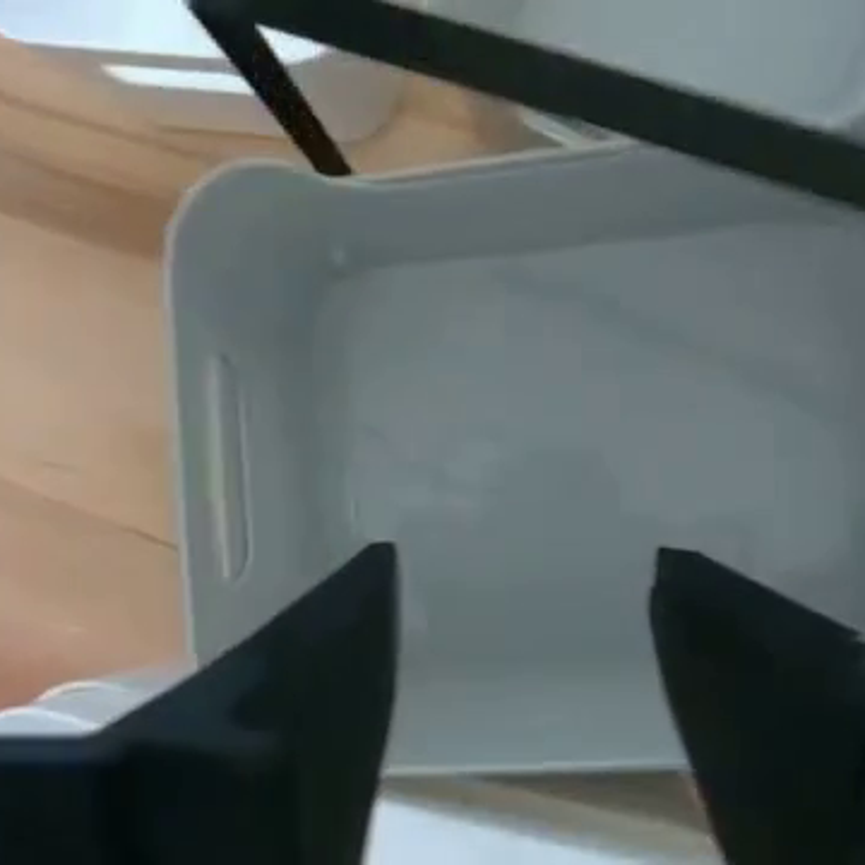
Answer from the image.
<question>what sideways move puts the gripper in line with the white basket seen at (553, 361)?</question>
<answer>My estimate is 0.023m right.</answer>
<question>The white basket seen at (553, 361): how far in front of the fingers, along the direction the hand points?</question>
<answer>Looks like 0.190m.</answer>
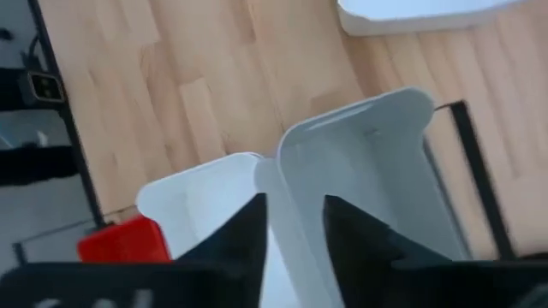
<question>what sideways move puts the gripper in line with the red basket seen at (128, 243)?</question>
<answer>My estimate is 0.212m left.</answer>
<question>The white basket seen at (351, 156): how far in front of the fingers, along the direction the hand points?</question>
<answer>Looks like 0.224m.</answer>
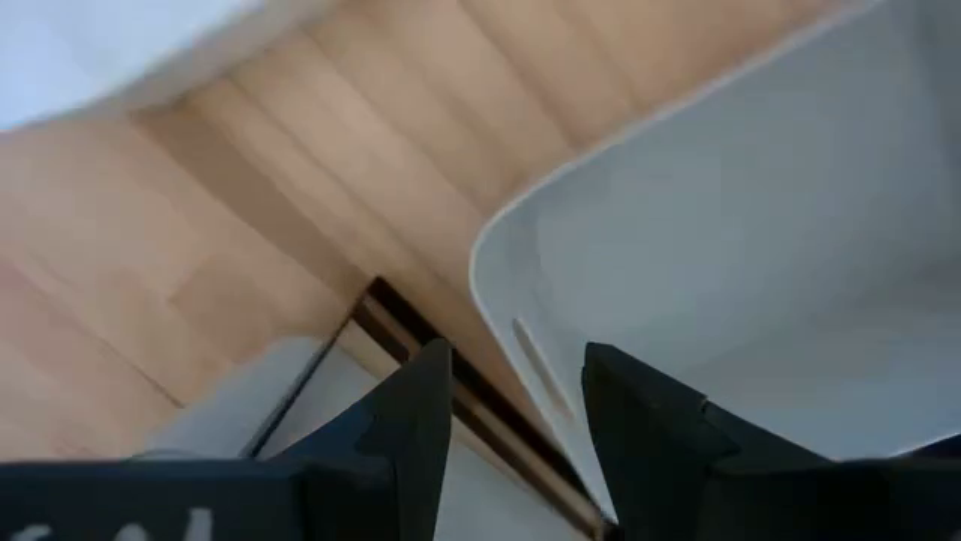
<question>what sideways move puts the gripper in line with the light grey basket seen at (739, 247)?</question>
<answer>My estimate is 0.114m right.</answer>
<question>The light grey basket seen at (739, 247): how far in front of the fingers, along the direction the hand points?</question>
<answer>Looks like 0.126m.</answer>
